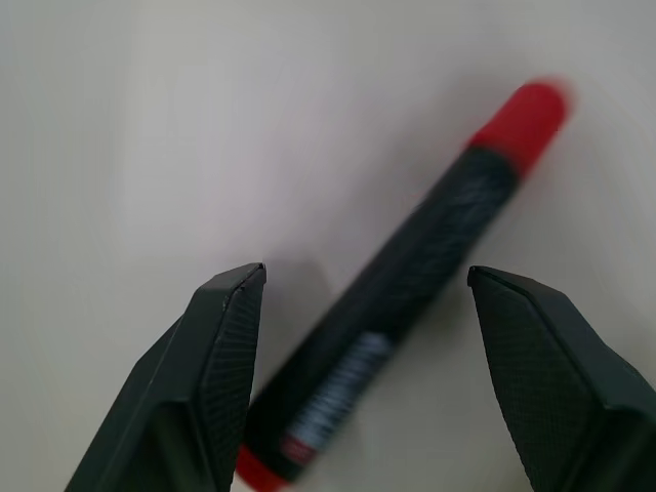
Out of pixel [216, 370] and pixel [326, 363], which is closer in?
pixel [216, 370]
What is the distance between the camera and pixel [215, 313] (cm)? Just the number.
6.9
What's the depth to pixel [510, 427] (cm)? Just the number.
7.6
